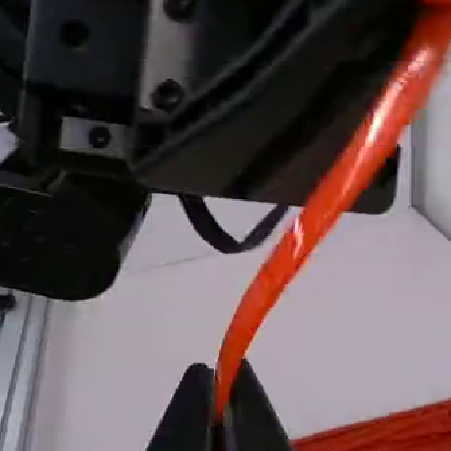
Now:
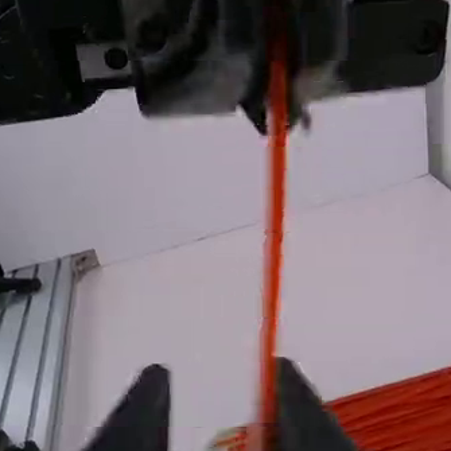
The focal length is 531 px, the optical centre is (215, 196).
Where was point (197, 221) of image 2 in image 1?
[178, 243]
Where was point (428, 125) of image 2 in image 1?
[412, 159]
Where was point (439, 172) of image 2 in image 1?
[421, 206]
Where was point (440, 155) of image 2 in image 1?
[423, 189]
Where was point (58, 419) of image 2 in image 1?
[27, 445]
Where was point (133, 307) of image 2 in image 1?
[110, 329]
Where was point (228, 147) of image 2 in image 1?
hidden
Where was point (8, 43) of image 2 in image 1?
moved
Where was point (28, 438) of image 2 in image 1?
out of view
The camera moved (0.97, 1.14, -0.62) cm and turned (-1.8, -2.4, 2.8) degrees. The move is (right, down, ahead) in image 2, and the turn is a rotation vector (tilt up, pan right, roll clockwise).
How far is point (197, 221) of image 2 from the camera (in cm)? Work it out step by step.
In image 1: (178, 243)
Lens distortion: small
With the camera's turn undone = (178, 243) rotated by (1.8, 2.4, -2.8) degrees = (202, 227)
Disparity in y = 227 − 221 = 6 px, too small to triangulate
Depth ≈ 91.3 cm
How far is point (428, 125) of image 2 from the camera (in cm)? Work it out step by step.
In image 1: (412, 159)
Lens distortion: small
With the camera's turn undone = (412, 159) rotated by (1.8, 2.4, -2.8) degrees = (436, 131)
Disparity in x = 436 − 428 = 8 px, too small to triangulate
Depth ≈ 93.1 cm
